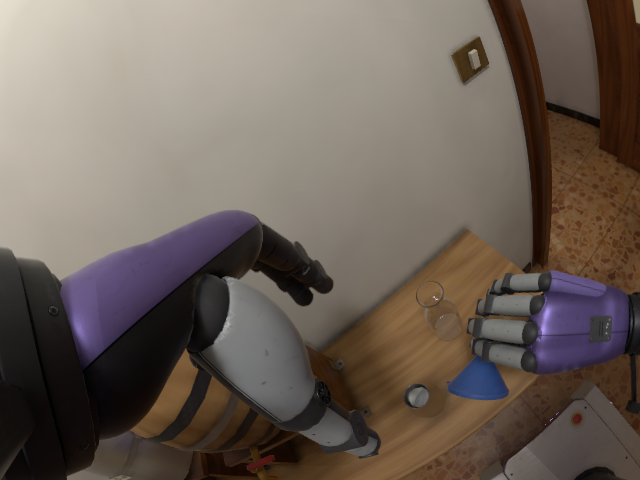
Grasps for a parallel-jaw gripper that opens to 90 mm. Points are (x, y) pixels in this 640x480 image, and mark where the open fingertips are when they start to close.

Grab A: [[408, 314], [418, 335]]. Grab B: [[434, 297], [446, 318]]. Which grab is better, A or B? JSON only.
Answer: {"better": "B", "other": "misses"}

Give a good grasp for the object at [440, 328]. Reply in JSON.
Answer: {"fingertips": [[423, 316], [449, 295]]}

